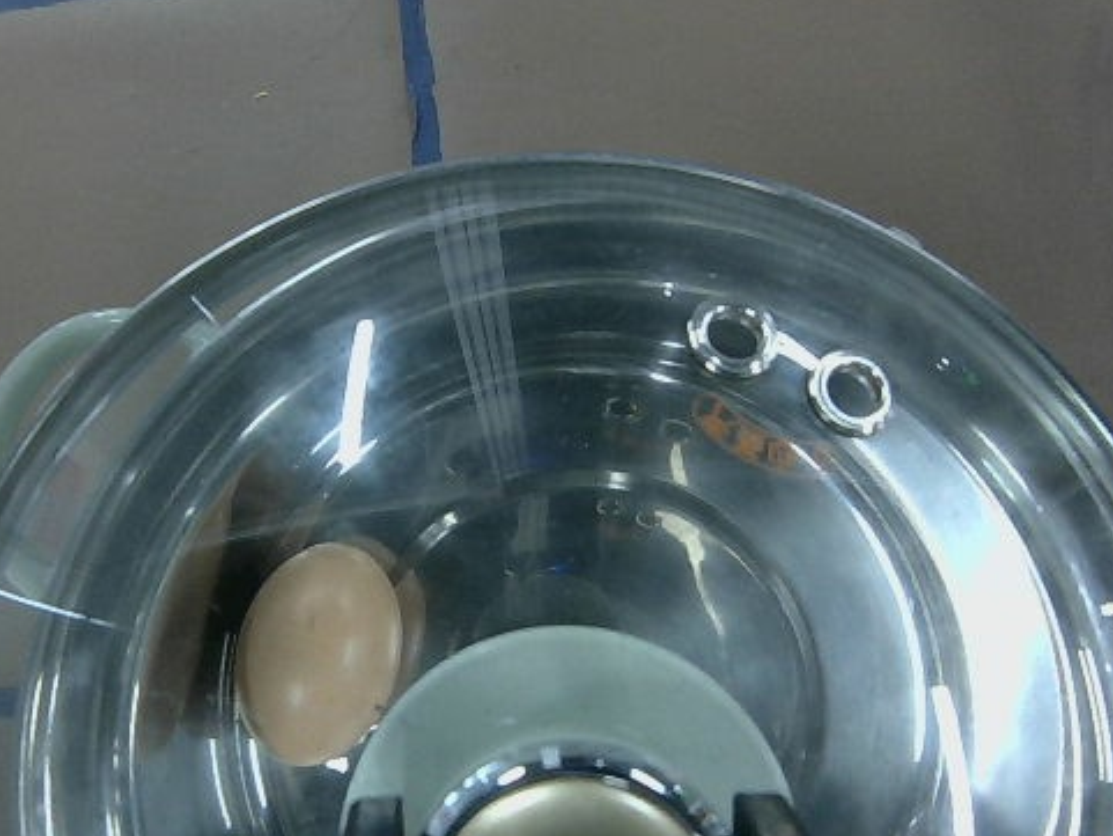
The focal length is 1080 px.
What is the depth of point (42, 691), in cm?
21.5
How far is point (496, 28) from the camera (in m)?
0.359
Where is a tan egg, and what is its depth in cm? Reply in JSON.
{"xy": [325, 631], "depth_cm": 26.7}
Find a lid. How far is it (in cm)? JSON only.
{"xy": [683, 411], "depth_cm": 24.4}
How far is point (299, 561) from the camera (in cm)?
27.2
